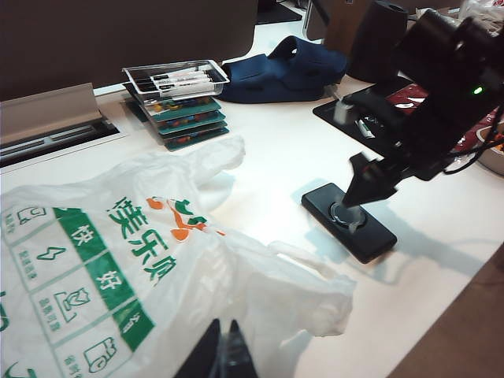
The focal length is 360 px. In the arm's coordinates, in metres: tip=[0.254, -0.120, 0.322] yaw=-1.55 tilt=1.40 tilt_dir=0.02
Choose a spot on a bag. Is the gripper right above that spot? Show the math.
Bag: pixel (118, 260)
Where the gripper would land: below the image
Gap right in the image ≈ -0.102 m
Gap up in the image ≈ 0.142 m
Image right, in the arm's axes = (cos(yaw), sin(yaw)) = (cos(-1.55), sin(-1.55)) = (0.021, -1.000)
Image up, in the arm's axes = (-sin(yaw), cos(yaw)) = (1.000, 0.021)
Move = gap right × image right + gap up × image up = -0.102 × (0.021, -1.000) + 0.142 × (1.000, 0.021) = (0.140, 0.105) m
Target = tip + move = (0.254, -0.120) + (0.140, 0.105) = (0.394, -0.015) m
Distance to move = √(0.140² + 0.105²) = 0.175 m
Lined up (within 0.02 m)? 0.175 ≥ 0.02, so no
